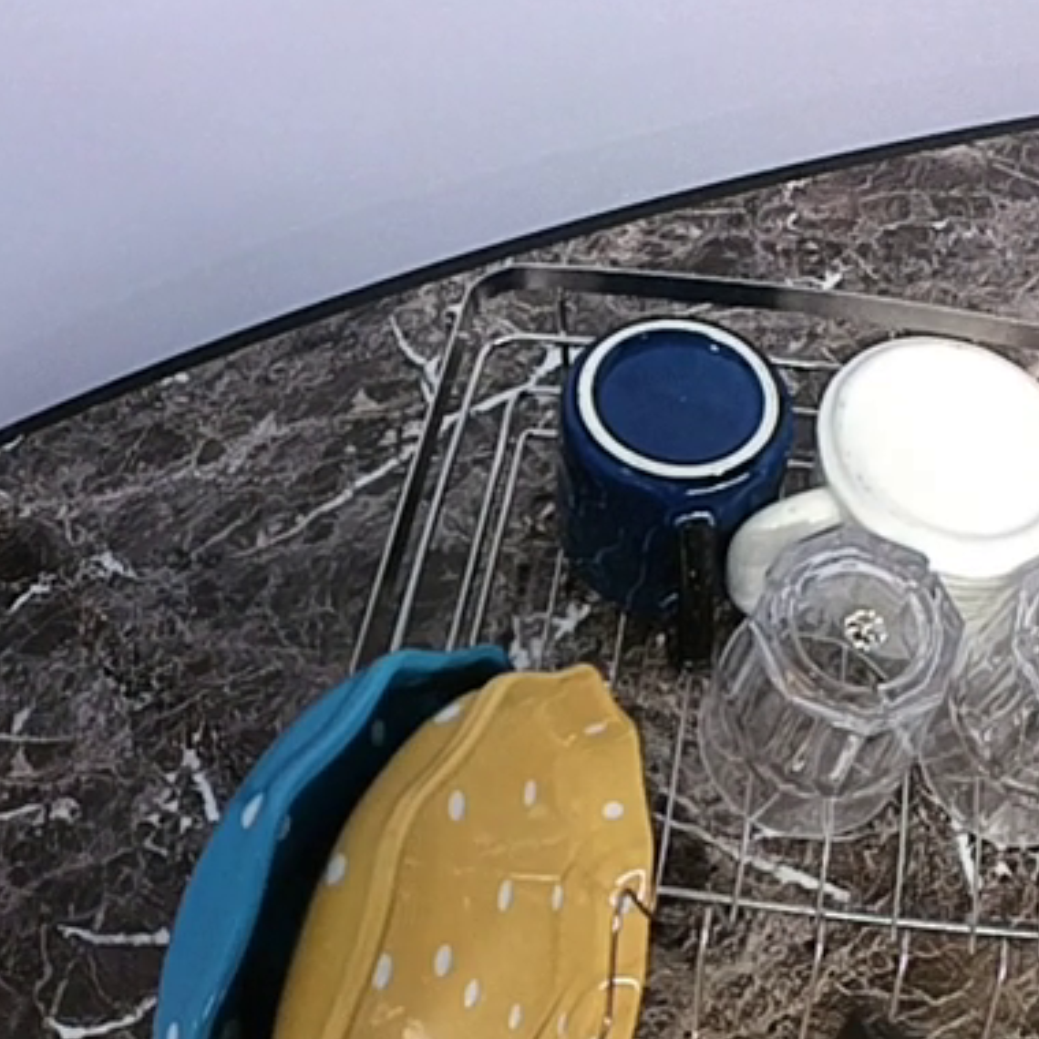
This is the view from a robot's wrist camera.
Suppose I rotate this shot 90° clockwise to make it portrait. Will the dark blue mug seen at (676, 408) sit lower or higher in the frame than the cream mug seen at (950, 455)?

higher

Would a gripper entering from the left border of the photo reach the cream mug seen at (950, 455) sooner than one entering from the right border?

no

